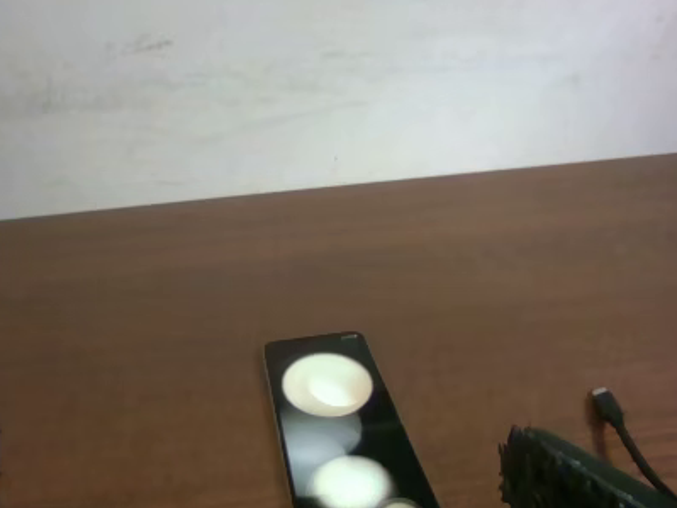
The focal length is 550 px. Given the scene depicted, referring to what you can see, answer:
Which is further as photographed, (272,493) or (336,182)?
(336,182)

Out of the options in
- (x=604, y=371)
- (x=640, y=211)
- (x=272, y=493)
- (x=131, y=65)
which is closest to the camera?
(x=272, y=493)

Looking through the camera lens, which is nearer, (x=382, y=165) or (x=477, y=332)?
(x=477, y=332)

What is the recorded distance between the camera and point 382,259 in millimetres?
503

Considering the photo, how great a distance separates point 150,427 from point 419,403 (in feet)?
0.546

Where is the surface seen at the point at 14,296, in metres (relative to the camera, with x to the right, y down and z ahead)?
(-0.282, 0.037, 0.445)

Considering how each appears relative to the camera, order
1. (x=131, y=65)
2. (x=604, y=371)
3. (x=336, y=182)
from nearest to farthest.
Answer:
1. (x=604, y=371)
2. (x=131, y=65)
3. (x=336, y=182)

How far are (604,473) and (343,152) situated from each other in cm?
57.1

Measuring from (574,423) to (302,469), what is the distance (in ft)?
0.528

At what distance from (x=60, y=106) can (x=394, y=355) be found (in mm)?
425

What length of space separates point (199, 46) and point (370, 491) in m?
0.450

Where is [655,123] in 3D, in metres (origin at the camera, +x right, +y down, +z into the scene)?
(0.368, -0.153, 0.700)

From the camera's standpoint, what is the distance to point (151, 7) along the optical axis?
1.703ft

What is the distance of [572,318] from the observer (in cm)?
42.8

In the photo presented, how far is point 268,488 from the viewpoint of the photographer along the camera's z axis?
29.0 cm

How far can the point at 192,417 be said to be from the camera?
331 millimetres

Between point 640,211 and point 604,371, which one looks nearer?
point 604,371

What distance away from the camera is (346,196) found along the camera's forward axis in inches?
24.52

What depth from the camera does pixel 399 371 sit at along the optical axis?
375 millimetres

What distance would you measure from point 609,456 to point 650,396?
0.208ft

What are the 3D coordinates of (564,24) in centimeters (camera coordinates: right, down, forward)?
(23.6, -24.3, 62.0)

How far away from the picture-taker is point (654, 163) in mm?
695

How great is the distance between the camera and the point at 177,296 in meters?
0.449
